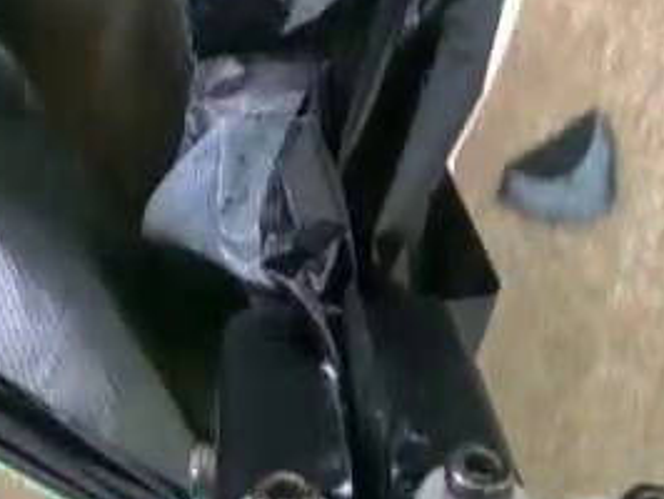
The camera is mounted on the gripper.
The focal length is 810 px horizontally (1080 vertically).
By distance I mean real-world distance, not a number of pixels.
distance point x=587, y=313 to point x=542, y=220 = 4.6 cm
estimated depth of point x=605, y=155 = 48.0 cm
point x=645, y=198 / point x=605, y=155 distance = 2.8 cm
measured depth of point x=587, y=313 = 45.1 cm
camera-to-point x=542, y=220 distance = 47.1 cm
